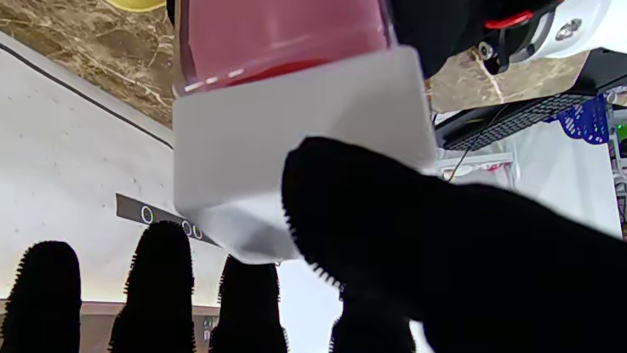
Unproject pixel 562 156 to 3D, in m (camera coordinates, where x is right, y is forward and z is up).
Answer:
(0.988, 2.052, 0.071)

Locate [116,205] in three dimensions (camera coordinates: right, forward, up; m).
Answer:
(-0.286, 0.639, -0.041)

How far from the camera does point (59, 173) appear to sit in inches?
22.16

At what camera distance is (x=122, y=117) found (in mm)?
736

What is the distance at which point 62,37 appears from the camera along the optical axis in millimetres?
588

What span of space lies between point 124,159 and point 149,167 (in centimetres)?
5.6

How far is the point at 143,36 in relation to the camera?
23.31 inches

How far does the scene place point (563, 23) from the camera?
245mm

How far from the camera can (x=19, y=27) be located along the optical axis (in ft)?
1.834

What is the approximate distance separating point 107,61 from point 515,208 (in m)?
0.687

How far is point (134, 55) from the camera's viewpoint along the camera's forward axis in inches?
24.97

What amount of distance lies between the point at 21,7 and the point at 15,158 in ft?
0.597

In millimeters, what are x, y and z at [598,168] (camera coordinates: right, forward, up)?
(1135, 2072, 23)

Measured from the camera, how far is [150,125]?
80.6 cm

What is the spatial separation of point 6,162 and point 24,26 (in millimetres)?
188

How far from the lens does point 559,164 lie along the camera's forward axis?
203.9 cm

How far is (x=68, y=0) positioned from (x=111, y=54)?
116 mm
